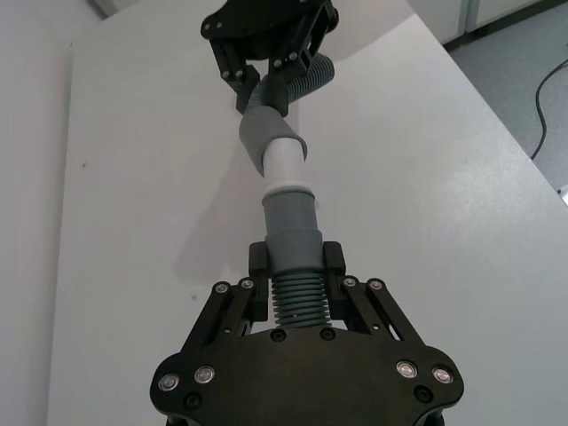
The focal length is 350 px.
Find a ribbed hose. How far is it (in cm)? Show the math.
Location: (298, 293)
Edges: (273, 302), (325, 298)
Size in pixels = √((325 - 273)² + (302 - 298)²) = 52 px
Actual size ≈ 2.4 cm
Depth = focal length × actual size / size in pixels = 350 × 2.4 / 52 = 16.2 cm
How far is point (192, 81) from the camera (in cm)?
52.3
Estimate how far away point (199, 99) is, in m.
0.50
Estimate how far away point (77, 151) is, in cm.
50.1
